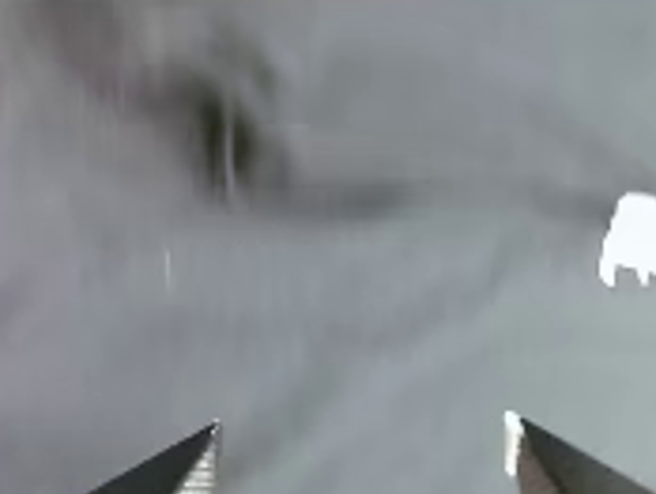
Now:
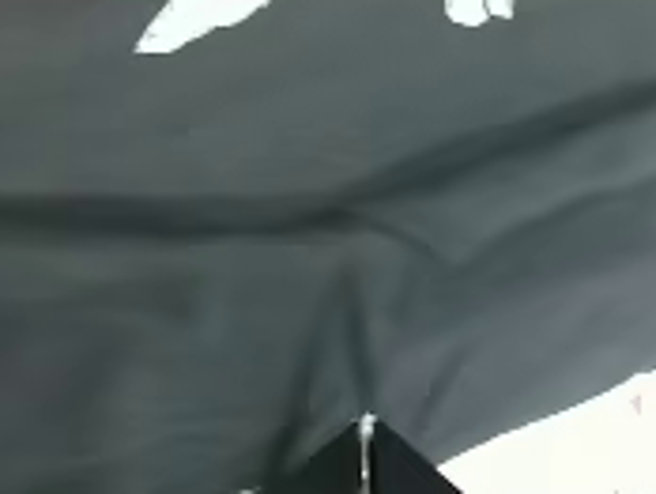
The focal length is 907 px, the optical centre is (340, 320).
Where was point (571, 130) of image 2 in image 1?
out of view
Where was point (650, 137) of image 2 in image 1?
out of view
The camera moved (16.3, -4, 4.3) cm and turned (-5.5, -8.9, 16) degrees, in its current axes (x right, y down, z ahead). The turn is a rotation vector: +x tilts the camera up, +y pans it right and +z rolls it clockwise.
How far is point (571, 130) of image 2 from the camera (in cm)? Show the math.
Match in image 1: out of view, so can't triangulate
Depth ~ 30.1 cm
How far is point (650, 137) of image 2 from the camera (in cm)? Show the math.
Match in image 1: out of view, so can't triangulate
Depth ~ 31.4 cm
